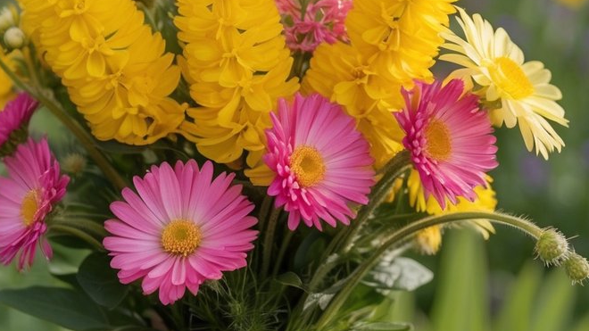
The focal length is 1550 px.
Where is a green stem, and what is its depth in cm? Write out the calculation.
Position in the image: (409, 235)
Endpoints: (319, 318), (530, 219)
Span in pixels = √((530 - 319)² + (318 - 219)²) = 233 px
Actual span ≈ 12.7 cm
Distance = focal length · actual span / span in pixels = 1550 · 12.7 / 233 = 84.5 cm
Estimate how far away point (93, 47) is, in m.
0.824
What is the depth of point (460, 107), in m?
0.821
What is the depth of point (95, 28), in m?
0.824
